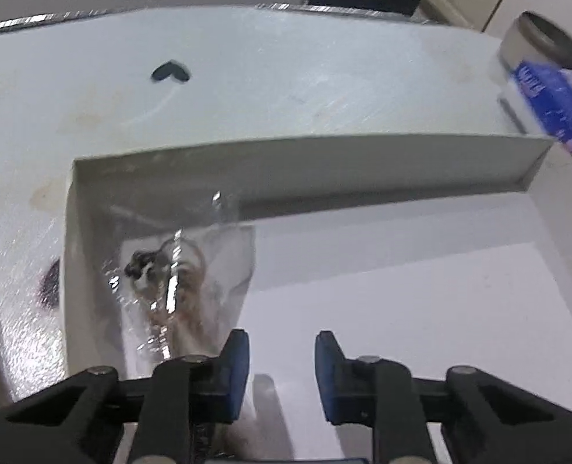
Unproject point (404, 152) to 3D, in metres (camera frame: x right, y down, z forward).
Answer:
(0.068, -0.046, 0.239)

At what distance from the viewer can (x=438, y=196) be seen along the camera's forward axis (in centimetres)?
27.6

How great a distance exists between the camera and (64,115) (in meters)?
0.25

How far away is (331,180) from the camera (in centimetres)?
23.9

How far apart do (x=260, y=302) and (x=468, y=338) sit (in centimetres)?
11.9

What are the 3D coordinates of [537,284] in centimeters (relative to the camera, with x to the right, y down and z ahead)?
(17.1, 3.5, 25.8)

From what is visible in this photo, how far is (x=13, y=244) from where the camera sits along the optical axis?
0.647 feet

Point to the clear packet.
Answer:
[184,270]

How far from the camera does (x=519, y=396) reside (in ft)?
0.26

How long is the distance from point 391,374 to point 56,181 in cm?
21.2

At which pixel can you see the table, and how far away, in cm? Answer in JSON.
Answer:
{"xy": [283, 60], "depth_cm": 32.3}

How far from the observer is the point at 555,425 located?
6.3 centimetres

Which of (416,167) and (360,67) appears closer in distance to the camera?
(416,167)

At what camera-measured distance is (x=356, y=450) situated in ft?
0.59

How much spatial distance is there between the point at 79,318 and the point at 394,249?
0.562 ft

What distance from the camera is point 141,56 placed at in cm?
29.3

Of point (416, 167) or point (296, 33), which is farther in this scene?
point (296, 33)

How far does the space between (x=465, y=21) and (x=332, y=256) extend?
6.764ft

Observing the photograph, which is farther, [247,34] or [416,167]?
[247,34]
